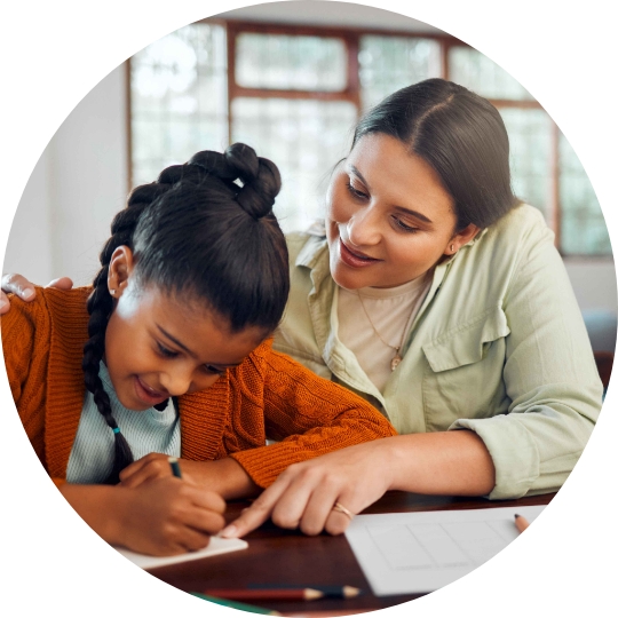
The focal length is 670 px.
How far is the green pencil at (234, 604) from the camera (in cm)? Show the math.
Opposite edges: (191, 594), (277, 615)
Physical size across the view ≈ 6.1 cm
Apparent size = √((277 - 191)² + (615 - 594)²) = 89 px
Distance = focal length × physical size / apparent size = 670 × 6.1 / 89 = 45.9 cm
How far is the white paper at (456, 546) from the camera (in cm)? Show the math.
Opposite edges: (347, 527), (538, 516)
Physical size across the view ≈ 14.9 cm
Apparent size = √((538 - 347)² + (527 - 516)²) = 191 px
Distance = focal length × physical size / apparent size = 670 × 14.9 / 191 = 52.3 cm
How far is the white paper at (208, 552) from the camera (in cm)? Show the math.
Opposite edges: (125, 557), (248, 544)
Physical size across the view ≈ 9.0 cm
Apparent size = √((248 - 125)² + (557 - 544)²) = 124 px
Distance = focal length × physical size / apparent size = 670 × 9.0 / 124 = 48.6 cm
